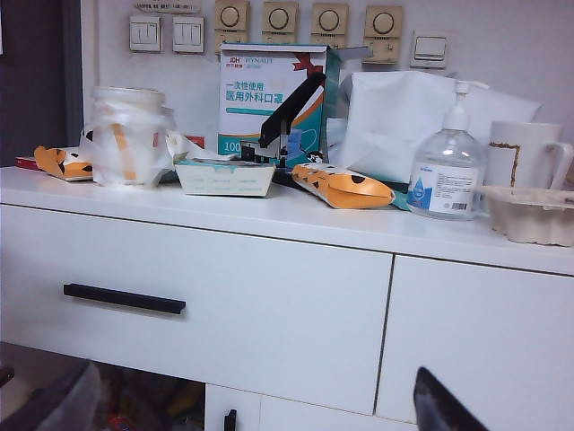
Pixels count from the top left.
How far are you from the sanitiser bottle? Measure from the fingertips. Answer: The gap between the jaw tips and the sanitiser bottle is about 43.1 centimeters.
